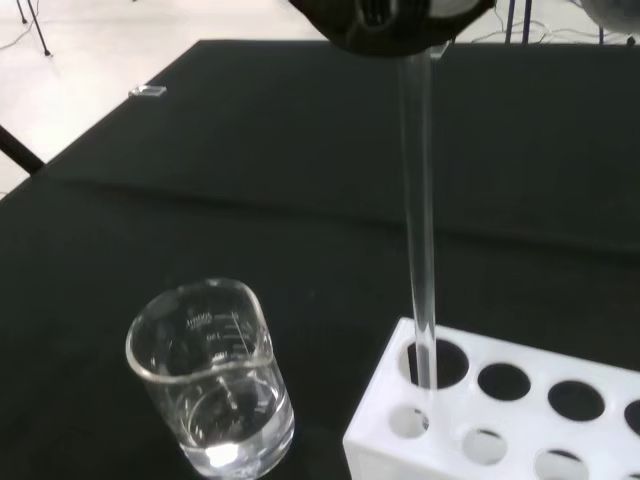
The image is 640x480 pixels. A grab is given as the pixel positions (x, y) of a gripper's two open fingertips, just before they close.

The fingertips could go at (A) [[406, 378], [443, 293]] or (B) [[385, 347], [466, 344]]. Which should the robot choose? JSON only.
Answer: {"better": "B", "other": "slips"}

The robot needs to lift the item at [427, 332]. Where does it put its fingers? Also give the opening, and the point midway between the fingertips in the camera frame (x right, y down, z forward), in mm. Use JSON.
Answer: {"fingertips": [[391, 335], [460, 333]], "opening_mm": 31, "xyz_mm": [47, 43, 282]}

